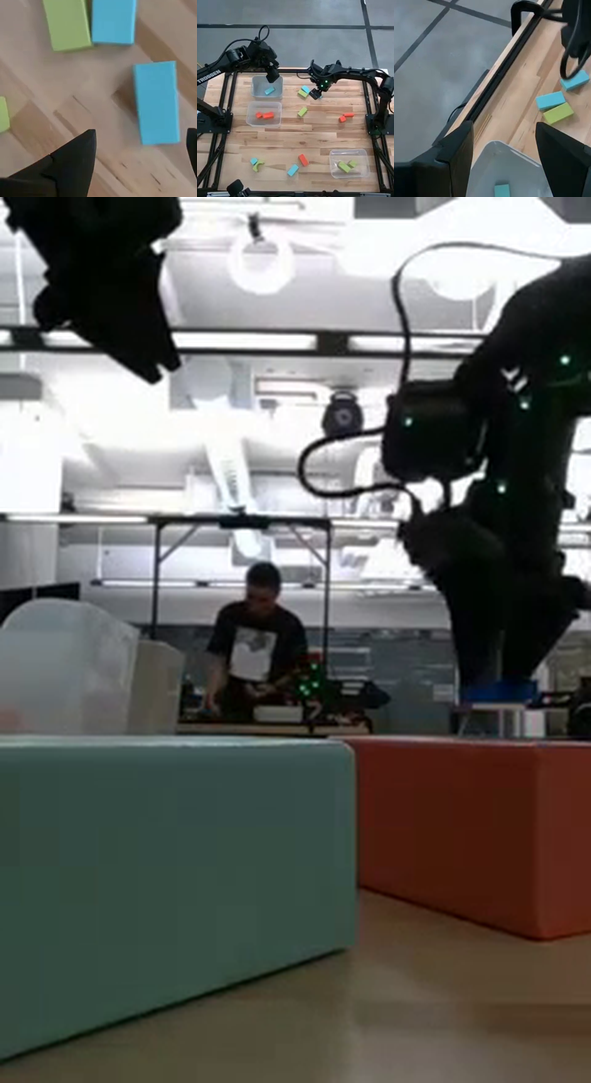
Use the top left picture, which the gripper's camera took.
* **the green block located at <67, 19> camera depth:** 14.5 centimeters
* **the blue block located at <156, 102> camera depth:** 14.1 centimeters
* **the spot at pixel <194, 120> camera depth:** 15.1 centimeters
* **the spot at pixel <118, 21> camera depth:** 13.7 centimeters
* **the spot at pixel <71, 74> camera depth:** 16.8 centimeters
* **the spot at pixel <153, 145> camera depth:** 16.3 centimeters
